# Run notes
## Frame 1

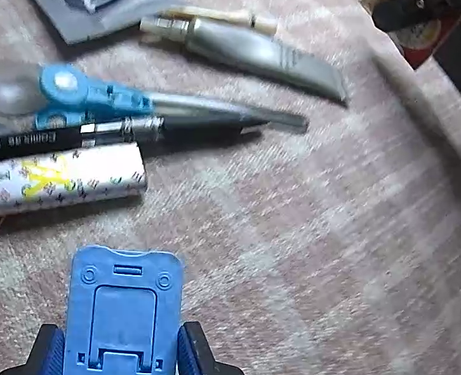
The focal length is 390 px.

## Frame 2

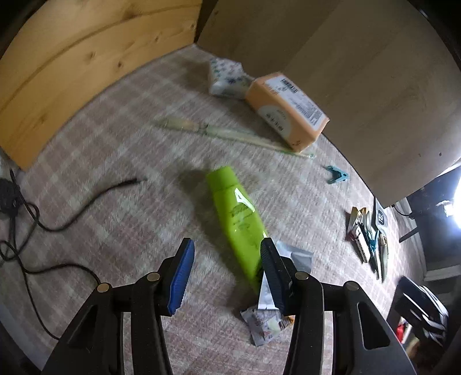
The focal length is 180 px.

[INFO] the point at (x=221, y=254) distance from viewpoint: 15.4 centimeters
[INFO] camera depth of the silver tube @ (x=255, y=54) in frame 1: 19.9 centimeters
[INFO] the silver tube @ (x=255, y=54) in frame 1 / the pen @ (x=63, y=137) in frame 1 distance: 11.1 centimeters
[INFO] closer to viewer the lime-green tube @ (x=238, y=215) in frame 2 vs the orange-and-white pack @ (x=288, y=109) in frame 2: the lime-green tube
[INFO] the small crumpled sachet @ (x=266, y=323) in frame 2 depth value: 13.8 centimeters
